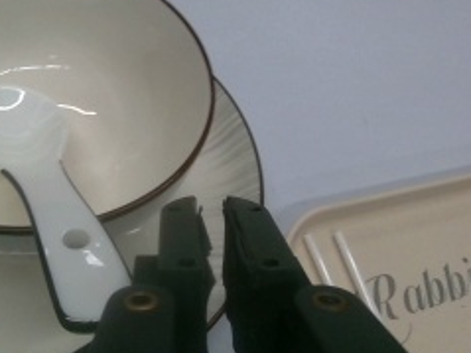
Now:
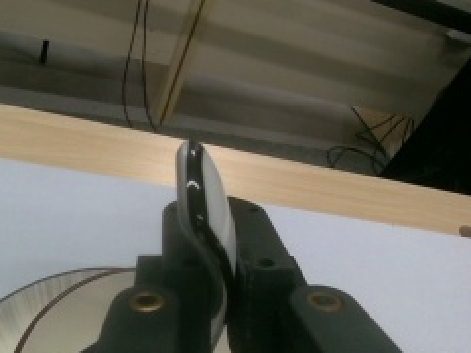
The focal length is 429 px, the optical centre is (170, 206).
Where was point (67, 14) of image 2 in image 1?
out of view
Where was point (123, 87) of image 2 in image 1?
out of view
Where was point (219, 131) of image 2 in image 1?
out of view
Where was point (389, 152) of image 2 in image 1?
out of view
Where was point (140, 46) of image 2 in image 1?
out of view
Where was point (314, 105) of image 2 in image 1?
out of view
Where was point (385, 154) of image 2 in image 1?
out of view
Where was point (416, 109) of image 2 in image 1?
out of view
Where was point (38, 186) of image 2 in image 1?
out of view
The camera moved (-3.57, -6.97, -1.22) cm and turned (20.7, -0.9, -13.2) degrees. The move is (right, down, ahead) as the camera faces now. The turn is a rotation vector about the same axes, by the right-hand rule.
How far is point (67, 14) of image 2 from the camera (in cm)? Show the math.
Match in image 1: out of view, so can't triangulate
Depth by eye ≈ 125.8 cm
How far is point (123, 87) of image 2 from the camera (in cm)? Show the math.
Match in image 1: out of view, so can't triangulate
Depth by eye ≈ 166.3 cm
